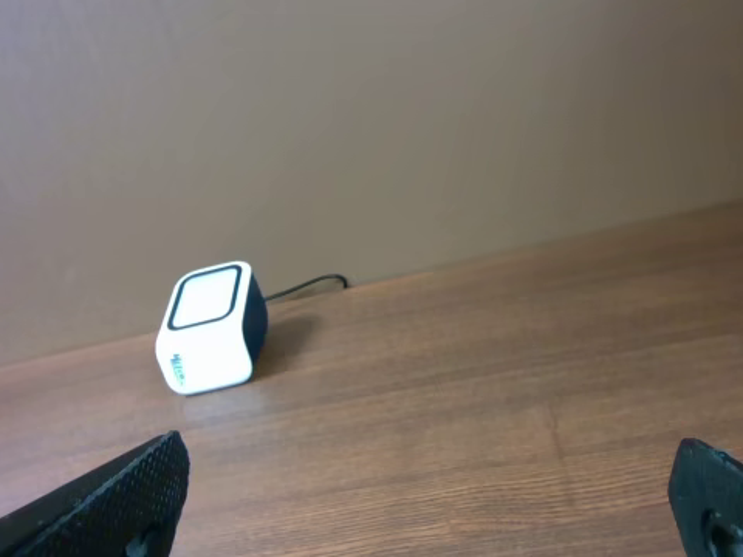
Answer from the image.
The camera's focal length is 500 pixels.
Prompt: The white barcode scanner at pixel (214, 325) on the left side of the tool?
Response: Yes.

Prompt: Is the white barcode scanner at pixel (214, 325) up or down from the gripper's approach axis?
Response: Down.

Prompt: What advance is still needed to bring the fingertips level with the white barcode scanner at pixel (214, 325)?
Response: Approx. 0.346 m.

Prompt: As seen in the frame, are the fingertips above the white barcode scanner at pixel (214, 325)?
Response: No.

